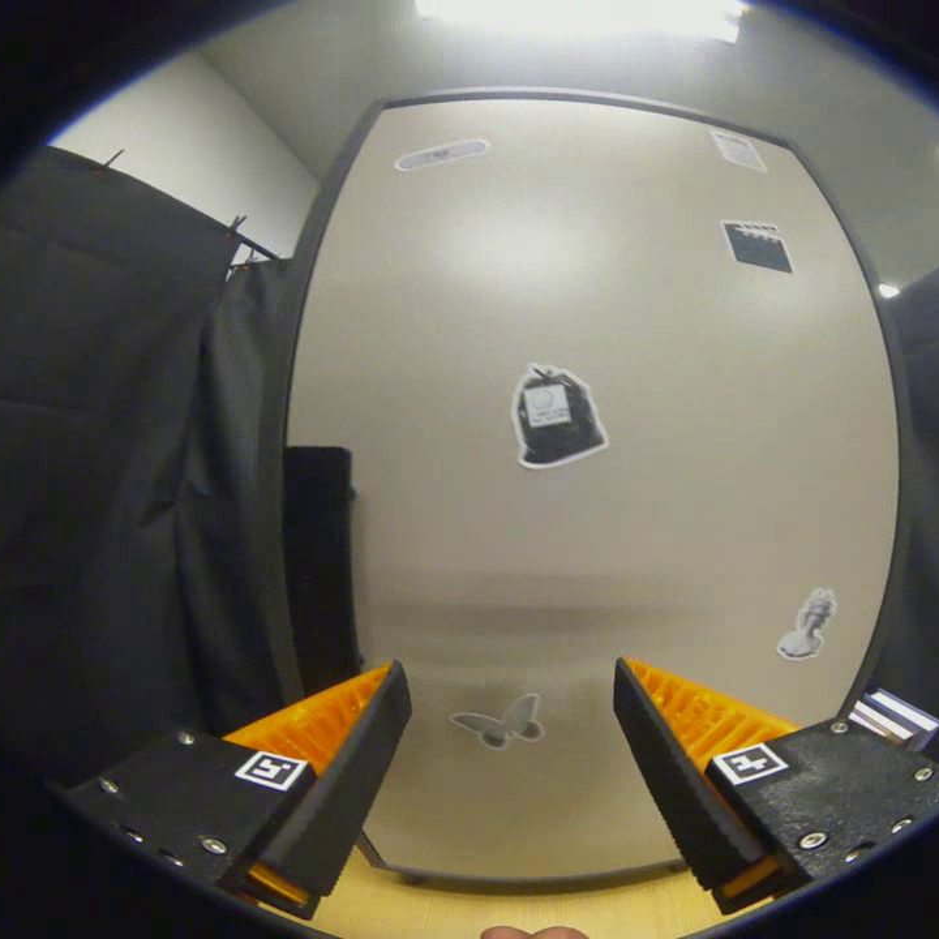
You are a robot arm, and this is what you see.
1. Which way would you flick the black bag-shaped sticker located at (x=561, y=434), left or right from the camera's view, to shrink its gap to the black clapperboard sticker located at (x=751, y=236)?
Right.
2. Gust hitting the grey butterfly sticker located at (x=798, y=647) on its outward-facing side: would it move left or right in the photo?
Left.
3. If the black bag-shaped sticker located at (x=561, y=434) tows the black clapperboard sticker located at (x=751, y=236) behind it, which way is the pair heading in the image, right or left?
Left.
